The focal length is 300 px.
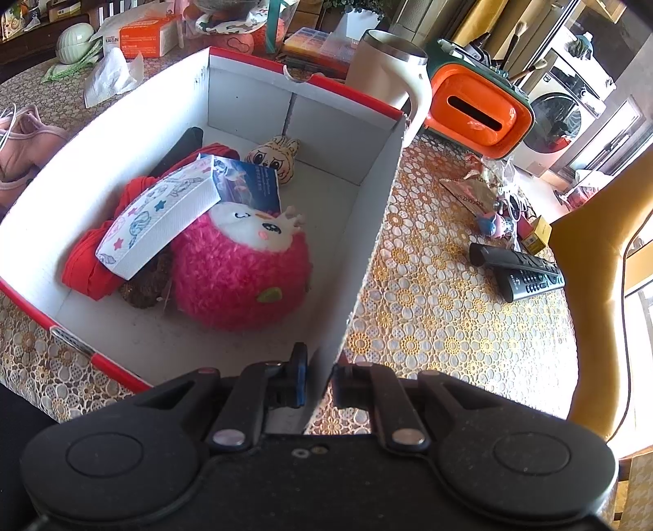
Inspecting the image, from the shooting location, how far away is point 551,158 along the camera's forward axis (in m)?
1.504

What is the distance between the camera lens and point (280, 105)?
0.265 meters

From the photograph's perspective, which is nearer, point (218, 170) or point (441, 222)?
point (218, 170)

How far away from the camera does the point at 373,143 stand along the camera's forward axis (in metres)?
0.266

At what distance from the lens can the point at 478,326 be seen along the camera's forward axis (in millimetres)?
295

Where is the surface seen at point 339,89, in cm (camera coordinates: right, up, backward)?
(1.7, 16.9, -23.3)

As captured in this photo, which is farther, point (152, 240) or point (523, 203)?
point (523, 203)

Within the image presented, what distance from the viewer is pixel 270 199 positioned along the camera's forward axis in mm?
249

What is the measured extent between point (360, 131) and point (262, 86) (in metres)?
0.108

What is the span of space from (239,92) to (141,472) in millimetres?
322

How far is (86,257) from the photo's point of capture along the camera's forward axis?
16.7 cm

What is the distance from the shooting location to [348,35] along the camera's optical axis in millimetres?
1259

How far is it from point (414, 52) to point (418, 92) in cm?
7.3

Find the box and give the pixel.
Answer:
(367, 229)

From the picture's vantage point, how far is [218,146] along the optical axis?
25.5cm

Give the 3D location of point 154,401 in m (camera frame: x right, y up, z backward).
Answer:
(-0.044, -0.032, -0.066)

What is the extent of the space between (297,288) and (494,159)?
0.437 meters

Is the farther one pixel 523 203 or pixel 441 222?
pixel 523 203
